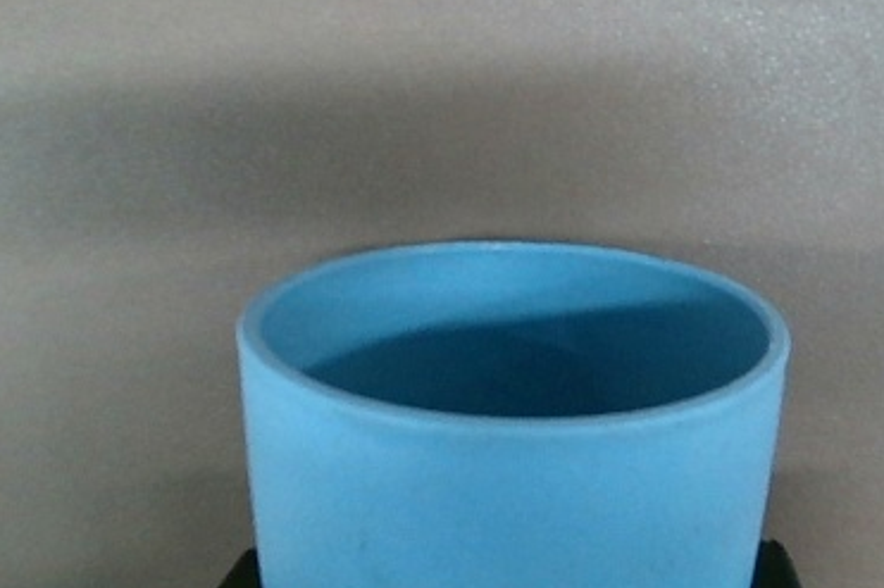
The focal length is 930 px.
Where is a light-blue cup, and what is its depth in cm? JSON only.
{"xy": [513, 439], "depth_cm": 9.9}
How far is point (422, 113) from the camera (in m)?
0.160
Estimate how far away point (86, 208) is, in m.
0.163
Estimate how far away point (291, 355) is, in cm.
13.7
